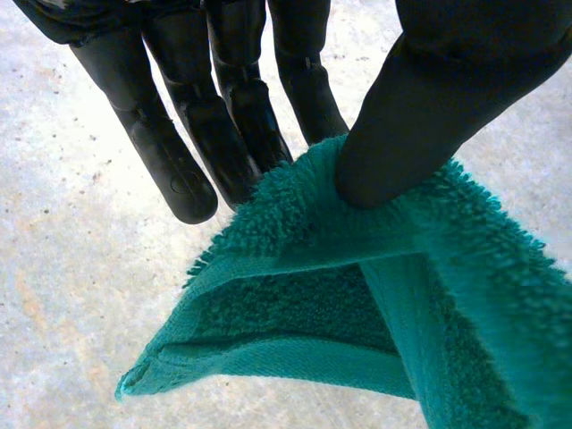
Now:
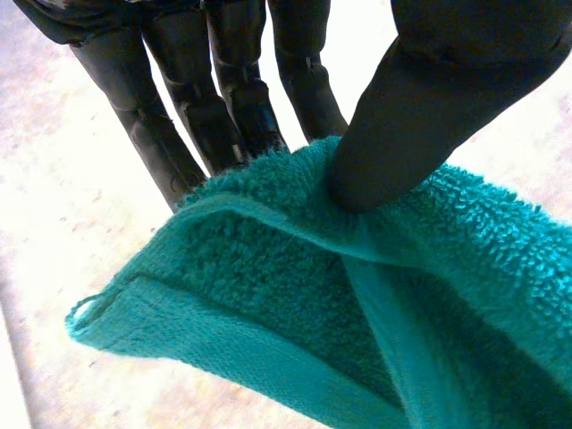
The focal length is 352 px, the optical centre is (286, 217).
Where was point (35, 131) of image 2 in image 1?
out of view
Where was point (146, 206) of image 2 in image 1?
[41, 182]
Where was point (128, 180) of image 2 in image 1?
[20, 153]
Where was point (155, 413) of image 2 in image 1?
[45, 406]
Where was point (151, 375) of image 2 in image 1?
[41, 366]
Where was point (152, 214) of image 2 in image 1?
[49, 192]
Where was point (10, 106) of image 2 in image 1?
out of view
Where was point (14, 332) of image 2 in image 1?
out of view
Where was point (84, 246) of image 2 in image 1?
out of view
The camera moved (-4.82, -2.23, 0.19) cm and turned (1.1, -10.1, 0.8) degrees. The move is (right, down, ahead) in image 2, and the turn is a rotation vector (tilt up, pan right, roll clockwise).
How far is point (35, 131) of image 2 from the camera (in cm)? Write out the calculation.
Same point in image 1: out of view, so can't triangulate
Depth by eye ≈ 76.6 cm
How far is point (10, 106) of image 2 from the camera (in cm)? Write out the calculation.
Same point in image 1: out of view, so can't triangulate
Depth by eye ≈ 78.5 cm
